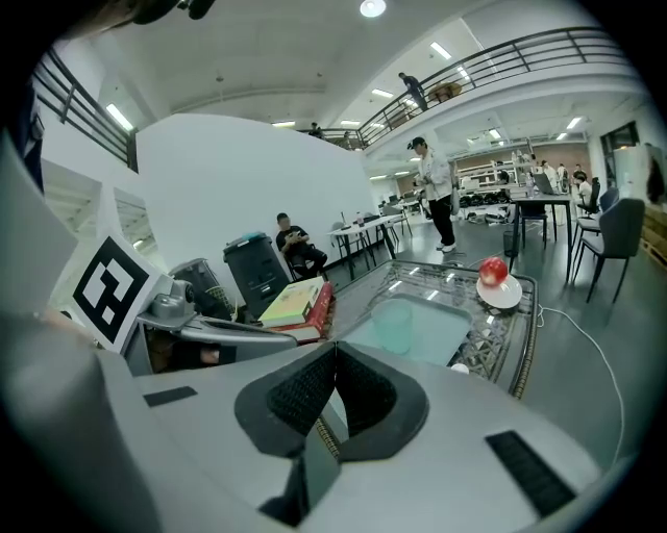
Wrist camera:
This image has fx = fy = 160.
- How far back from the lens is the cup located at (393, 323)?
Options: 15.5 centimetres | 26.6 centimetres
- 26.6 centimetres
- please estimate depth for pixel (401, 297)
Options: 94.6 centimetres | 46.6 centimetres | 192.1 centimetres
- 46.6 centimetres
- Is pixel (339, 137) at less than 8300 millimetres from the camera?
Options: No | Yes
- Yes
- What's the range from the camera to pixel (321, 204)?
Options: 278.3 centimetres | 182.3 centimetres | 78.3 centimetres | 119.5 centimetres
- 278.3 centimetres
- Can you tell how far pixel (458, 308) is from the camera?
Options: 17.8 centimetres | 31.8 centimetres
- 31.8 centimetres
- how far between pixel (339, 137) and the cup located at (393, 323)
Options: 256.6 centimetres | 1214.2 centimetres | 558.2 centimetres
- 558.2 centimetres
